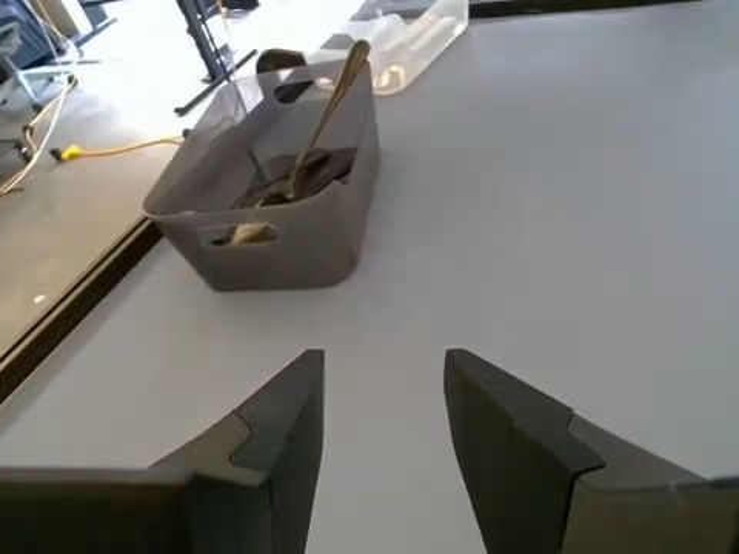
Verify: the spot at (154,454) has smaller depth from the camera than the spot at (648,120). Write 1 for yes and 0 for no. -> 1
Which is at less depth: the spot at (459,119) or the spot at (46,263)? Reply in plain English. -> Going with the spot at (459,119).
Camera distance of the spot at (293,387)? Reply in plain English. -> Its depth is about 83 mm.
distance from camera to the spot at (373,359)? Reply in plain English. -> Its depth is about 303 mm.
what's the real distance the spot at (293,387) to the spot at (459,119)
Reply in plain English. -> Around 432 mm.
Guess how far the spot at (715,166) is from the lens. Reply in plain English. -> Somewhere near 357 mm.
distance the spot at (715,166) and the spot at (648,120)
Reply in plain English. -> 72 mm or so.
